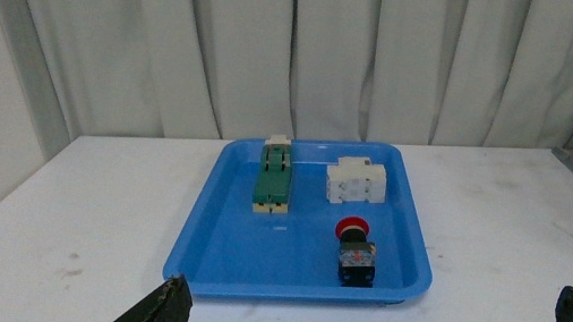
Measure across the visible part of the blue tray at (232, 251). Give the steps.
Real size ≈ 26.1 cm
Opposite edges: (188, 216), (418, 224)
Size in pixels = √((418 − 188)² + (224 − 216)²) = 230 px
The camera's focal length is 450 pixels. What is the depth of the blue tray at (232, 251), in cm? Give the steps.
Distance from the camera = focal length × real size / size in pixels = 450 × 26.1 / 230 = 51.1 cm
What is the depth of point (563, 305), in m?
0.10
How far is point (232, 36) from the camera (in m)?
0.65
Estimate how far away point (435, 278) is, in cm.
48.4
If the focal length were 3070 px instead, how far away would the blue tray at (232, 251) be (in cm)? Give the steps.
Distance from the camera = focal length × real size / size in pixels = 3070 × 26.1 / 230 = 348.4 cm
